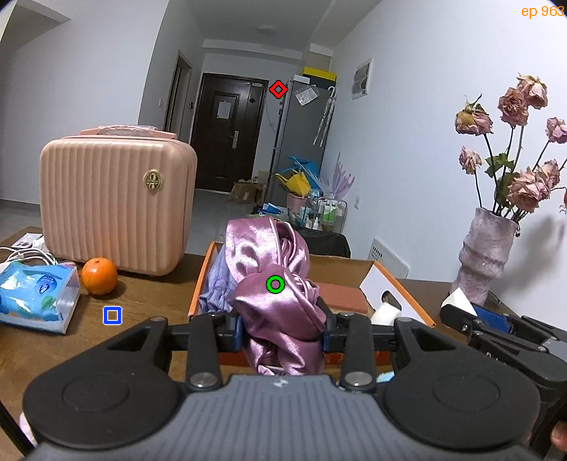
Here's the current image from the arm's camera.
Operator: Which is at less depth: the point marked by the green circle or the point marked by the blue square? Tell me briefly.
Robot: Should be the point marked by the green circle.
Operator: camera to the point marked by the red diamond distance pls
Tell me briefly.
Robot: 13.5ft, roughly.
